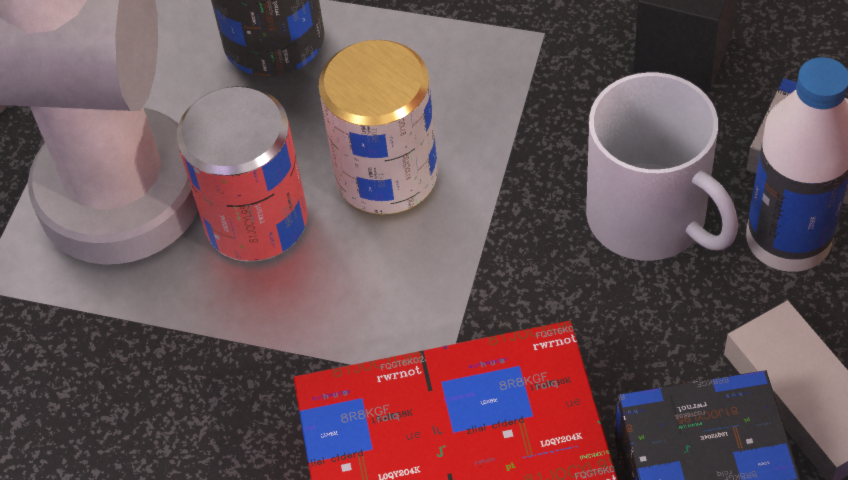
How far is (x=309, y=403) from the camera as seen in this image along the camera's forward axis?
997 mm

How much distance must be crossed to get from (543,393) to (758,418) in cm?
13.0

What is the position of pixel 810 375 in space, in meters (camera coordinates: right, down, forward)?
(0.245, 0.086, 1.020)

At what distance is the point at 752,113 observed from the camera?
1.173 metres

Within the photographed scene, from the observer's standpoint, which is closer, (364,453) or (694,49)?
(364,453)

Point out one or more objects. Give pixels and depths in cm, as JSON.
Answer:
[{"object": "can", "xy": [243, 172], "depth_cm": 103.8}]

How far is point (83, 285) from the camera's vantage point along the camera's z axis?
1.125m

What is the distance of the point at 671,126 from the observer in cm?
110.6

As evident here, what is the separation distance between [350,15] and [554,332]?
0.361 meters

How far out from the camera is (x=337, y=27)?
1245 mm

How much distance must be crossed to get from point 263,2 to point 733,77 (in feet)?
1.151

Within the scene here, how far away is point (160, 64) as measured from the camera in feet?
4.053

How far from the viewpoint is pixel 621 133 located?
1114 mm

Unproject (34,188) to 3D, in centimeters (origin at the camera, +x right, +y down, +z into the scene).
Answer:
(-27.4, -3.6, 113.2)

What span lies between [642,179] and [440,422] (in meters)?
0.205

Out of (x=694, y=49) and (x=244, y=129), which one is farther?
(x=694, y=49)

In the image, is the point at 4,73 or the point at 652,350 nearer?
the point at 4,73

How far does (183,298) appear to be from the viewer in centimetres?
111.4
